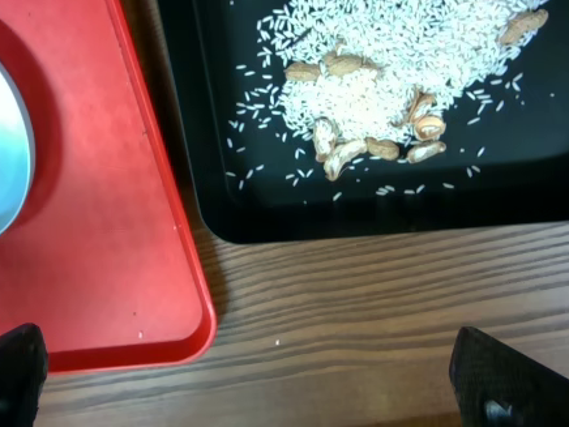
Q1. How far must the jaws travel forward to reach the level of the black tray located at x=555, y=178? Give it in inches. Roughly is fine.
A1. 7 inches

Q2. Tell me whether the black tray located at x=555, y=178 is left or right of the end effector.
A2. Right

